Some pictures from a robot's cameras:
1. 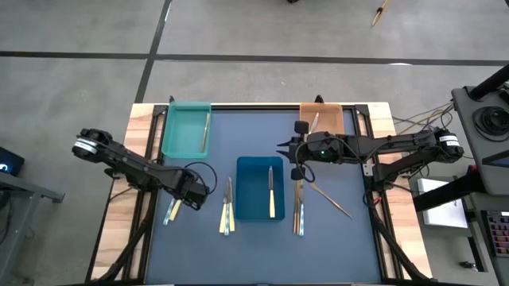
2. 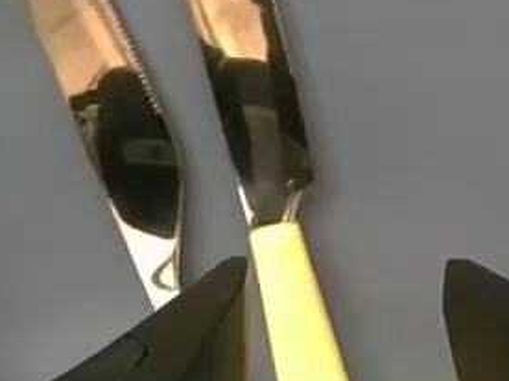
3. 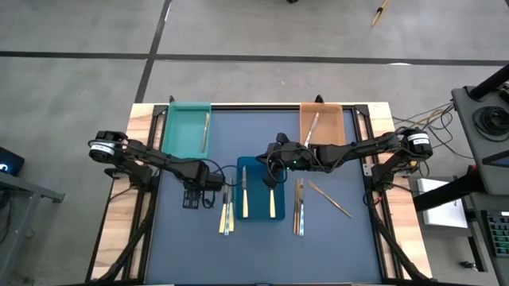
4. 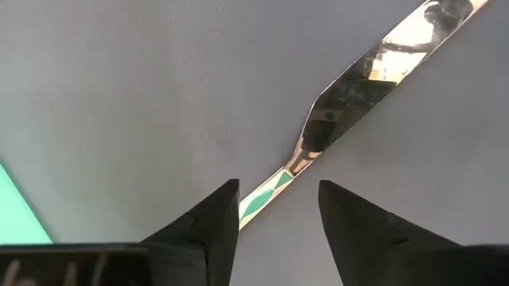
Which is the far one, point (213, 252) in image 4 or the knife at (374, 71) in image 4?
knife at (374, 71) in image 4

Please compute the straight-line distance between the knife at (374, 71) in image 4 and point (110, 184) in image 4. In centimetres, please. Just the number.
12.5

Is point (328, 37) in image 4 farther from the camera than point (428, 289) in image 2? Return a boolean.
False

